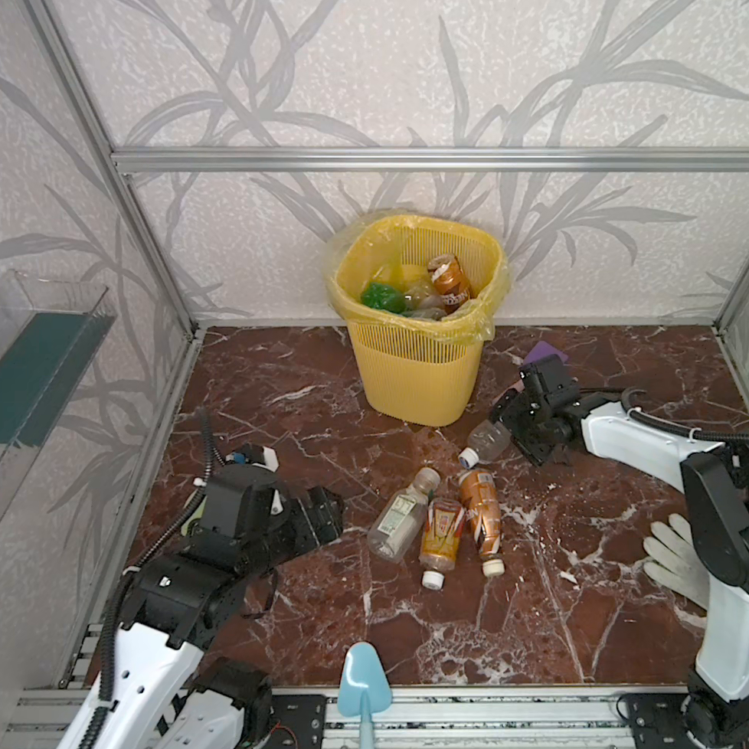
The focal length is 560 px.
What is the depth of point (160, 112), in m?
0.927
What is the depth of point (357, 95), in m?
0.913
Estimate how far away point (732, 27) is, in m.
0.844
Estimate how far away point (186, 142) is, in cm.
96.3
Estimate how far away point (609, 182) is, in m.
1.039
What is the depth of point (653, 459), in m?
0.615
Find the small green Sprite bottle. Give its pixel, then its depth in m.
(384, 296), 1.002 m
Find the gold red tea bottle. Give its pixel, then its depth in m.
(442, 527), 0.880 m
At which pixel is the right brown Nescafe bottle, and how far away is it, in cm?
(452, 285), 101.0 cm
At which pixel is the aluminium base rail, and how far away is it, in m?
(431, 745), 0.740 m
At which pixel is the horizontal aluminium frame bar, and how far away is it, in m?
(129, 159), 0.963 m
